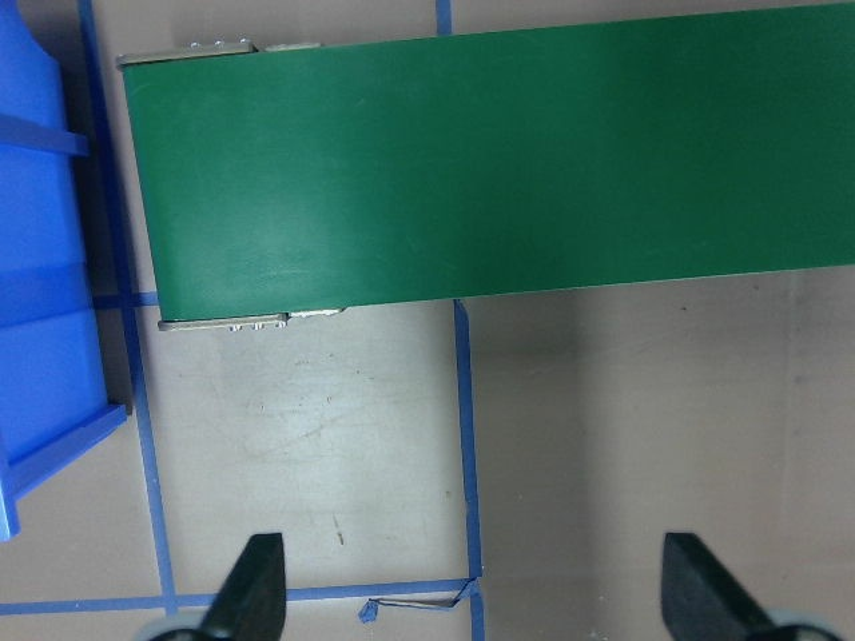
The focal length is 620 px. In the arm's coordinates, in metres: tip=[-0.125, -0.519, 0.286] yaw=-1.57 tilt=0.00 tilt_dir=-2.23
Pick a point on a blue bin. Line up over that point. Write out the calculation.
Blue bin: pixel (55, 410)
Going straight down, the gripper lands at: (449, 355)
Error right in the image ≈ -0.249 m
Error up in the image ≈ -0.019 m
Image right, in the arm's axes = (cos(yaw), sin(yaw)) = (cos(-1.57), sin(-1.57)) = (0.001, -1.000)
Image up, in the arm's axes = (-sin(yaw), cos(yaw)) = (1.000, 0.001)
Move = error right × image right + error up × image up = -0.249 × (0.001, -1.000) + (-0.019) × (1.000, 0.001) = (-0.019, 0.249) m
Goal = tip + move = (-0.125, -0.519) + (-0.019, 0.249) = (-0.144, -0.270) m
Distance to move = √((-0.019)² + 0.249²) = 0.250 m
Lined up to begin with (within 0.02 m)? 0.250 ≥ 0.02, so no
